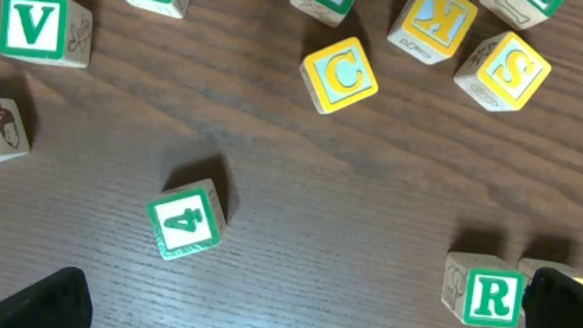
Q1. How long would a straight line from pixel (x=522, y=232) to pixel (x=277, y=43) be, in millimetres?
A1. about 179 millimetres

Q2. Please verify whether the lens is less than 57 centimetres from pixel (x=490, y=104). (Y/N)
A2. Y

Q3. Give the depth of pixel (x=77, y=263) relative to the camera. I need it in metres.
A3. about 0.25 metres

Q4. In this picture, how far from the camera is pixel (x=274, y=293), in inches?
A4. about 10 inches

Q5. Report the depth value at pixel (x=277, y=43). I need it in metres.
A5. about 0.25 metres

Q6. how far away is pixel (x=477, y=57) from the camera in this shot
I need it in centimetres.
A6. about 24 centimetres

